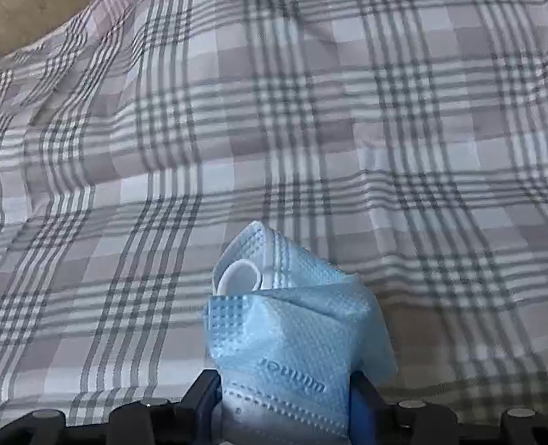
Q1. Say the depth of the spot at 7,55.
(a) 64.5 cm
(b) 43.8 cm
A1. (a) 64.5 cm

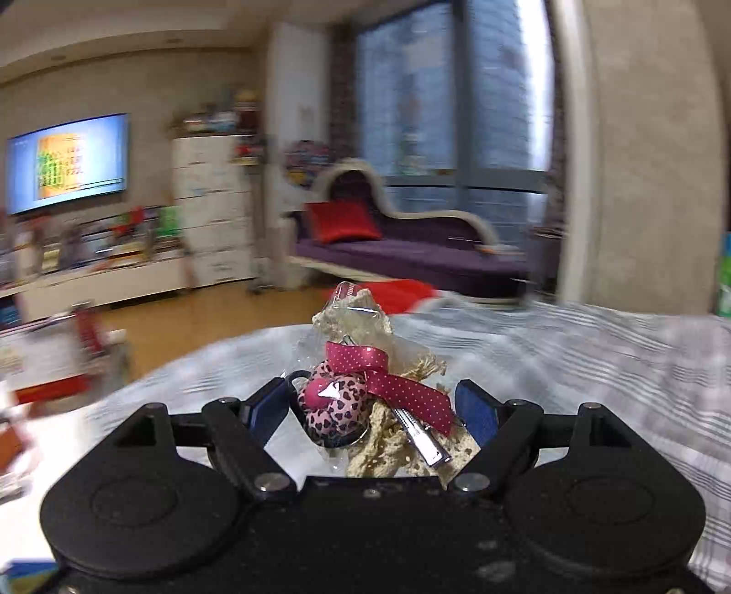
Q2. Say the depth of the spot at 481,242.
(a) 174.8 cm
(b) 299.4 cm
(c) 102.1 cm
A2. (a) 174.8 cm

